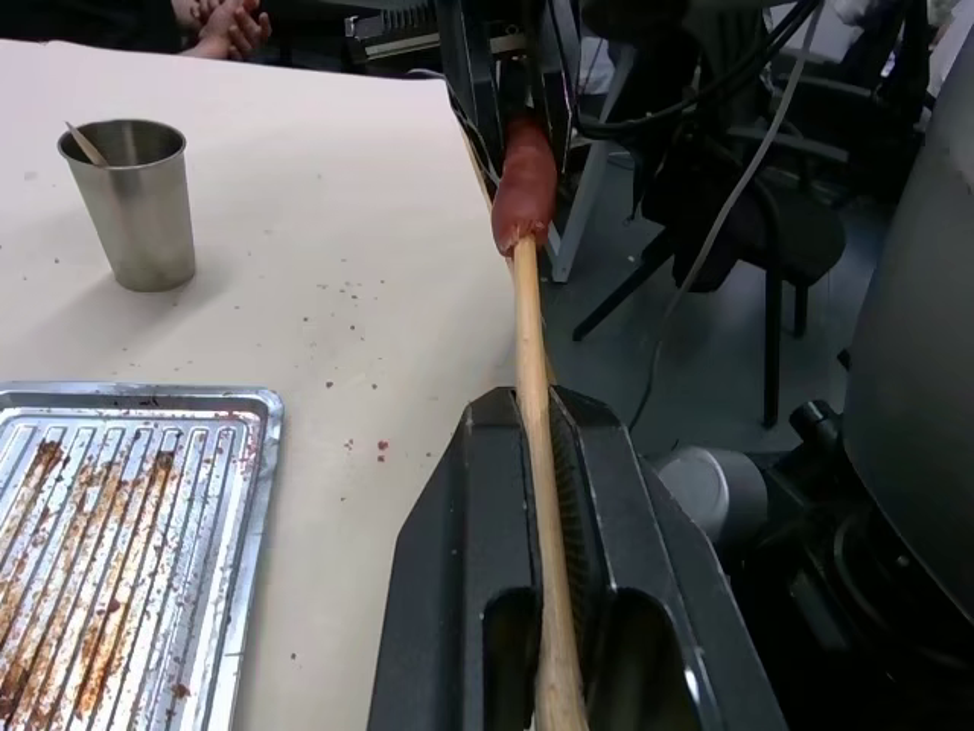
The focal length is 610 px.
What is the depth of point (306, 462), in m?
0.29
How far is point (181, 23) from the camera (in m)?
0.92
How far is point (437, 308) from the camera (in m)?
0.39
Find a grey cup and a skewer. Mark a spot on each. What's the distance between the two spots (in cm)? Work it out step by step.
Grey cup: pixel (134, 206), depth ≈ 32.5 cm
Skewer: pixel (537, 456), depth ≈ 8.0 cm
Offset across the image ≈ 22.3 cm
Depth offset = 32.5 - 8.0 = 24.5 cm
Distance = √(offset across the image² + depth offset²) = √(22.3² + 24.5²) = 33.1 cm
